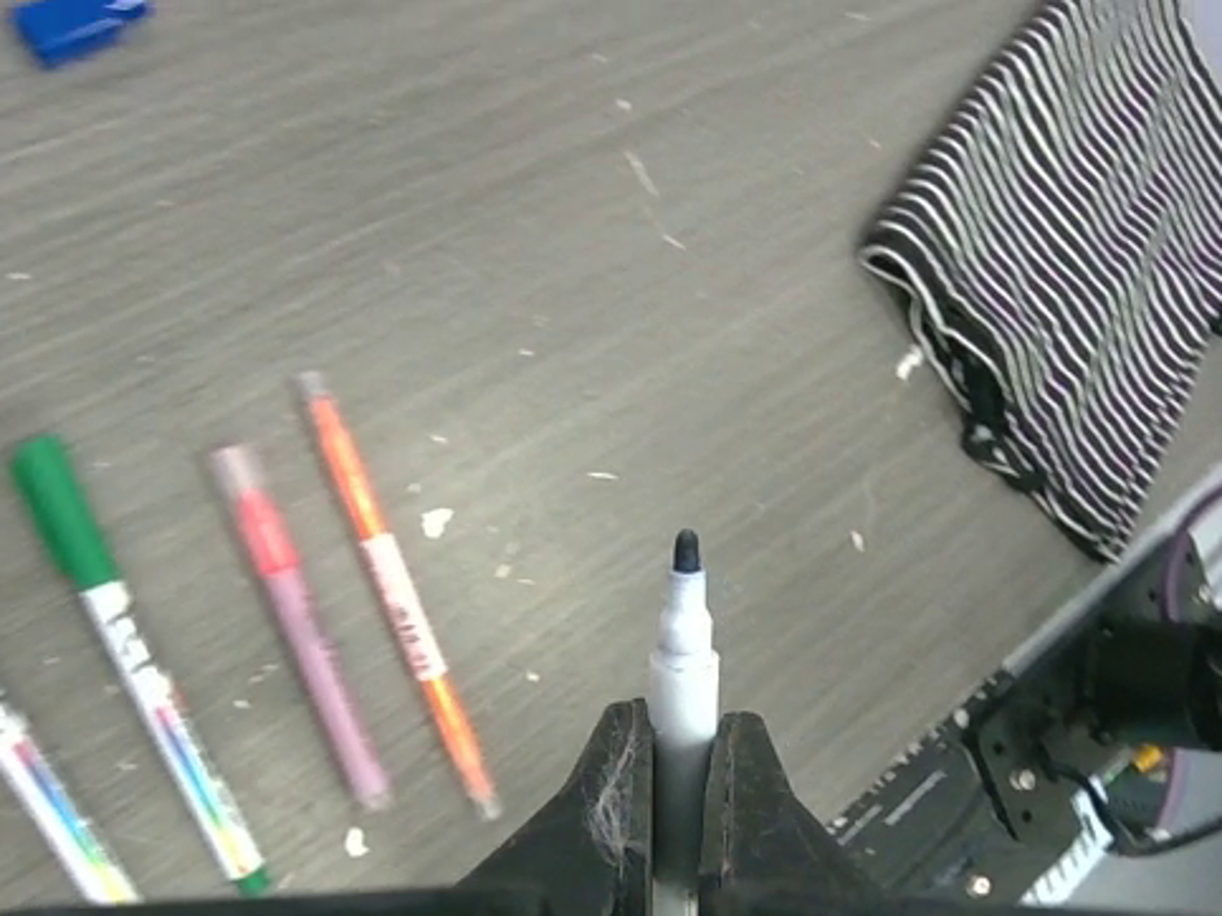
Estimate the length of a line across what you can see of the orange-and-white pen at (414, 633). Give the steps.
Real size ≈ 15.5 cm
Edges: (310, 374), (488, 818)
Size in pixels = √((488 - 310)² + (818 - 374)²) = 478 px
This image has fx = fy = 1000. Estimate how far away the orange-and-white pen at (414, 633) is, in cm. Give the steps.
Depth = focal length × real size / size in pixels = 1000 × 15.5 / 478 = 32.4 cm
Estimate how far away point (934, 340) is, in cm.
44.3
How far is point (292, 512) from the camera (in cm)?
30.3
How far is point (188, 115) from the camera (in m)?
0.29
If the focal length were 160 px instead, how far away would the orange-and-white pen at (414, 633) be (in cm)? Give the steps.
Depth = focal length × real size / size in pixels = 160 × 15.5 / 478 = 5.2 cm
